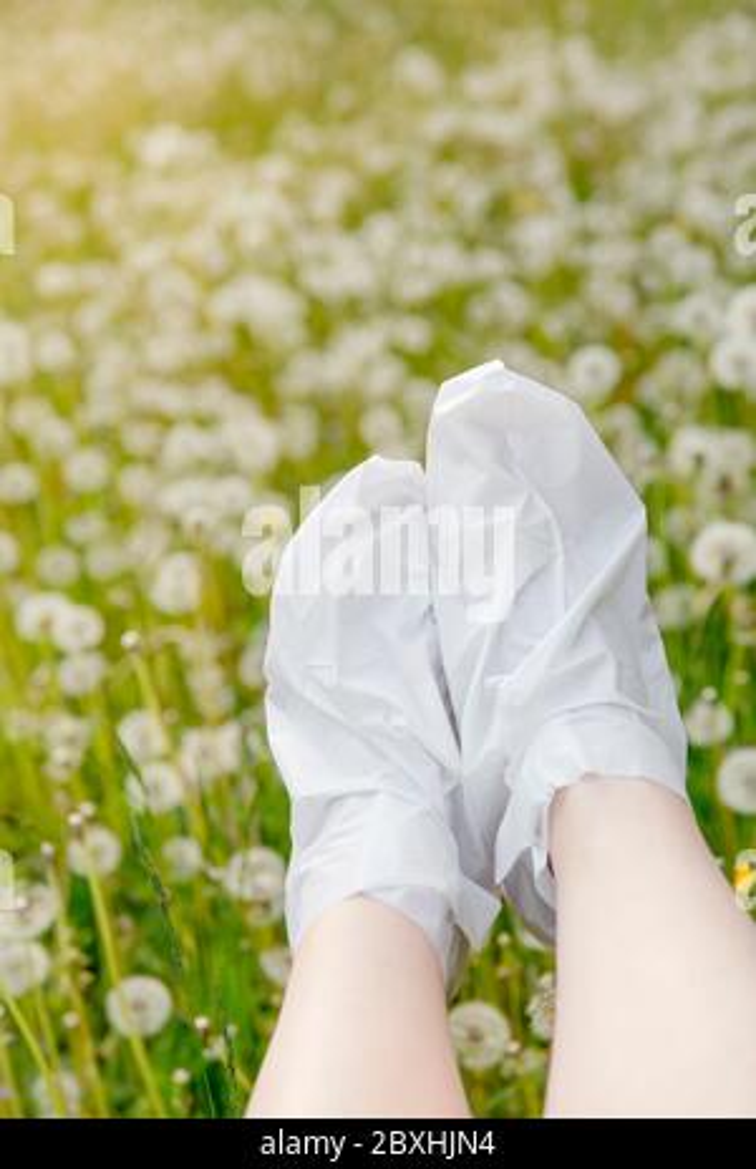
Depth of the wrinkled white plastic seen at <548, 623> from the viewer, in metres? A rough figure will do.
1.4m
